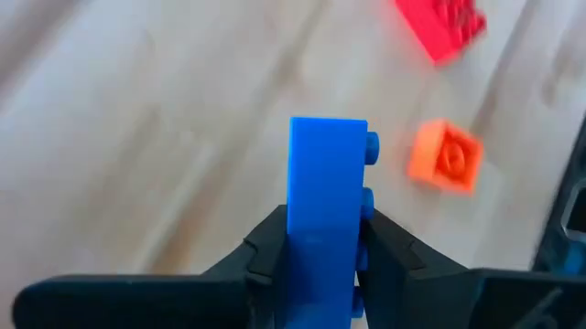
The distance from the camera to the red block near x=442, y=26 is 168 millimeters.
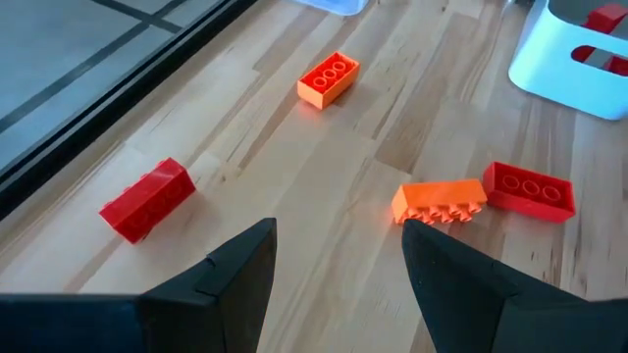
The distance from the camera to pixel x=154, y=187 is 234 millimeters.
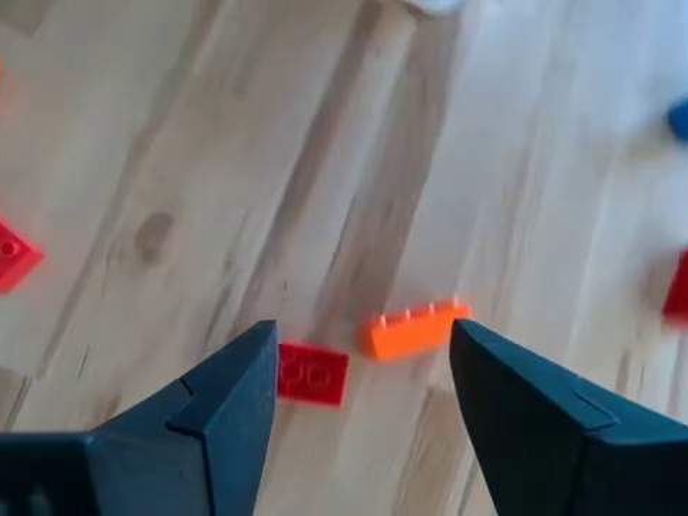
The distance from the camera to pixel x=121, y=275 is 272 millimeters.
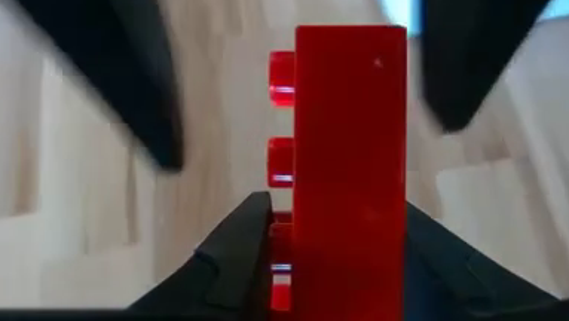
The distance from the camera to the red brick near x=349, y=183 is 83 millimeters.
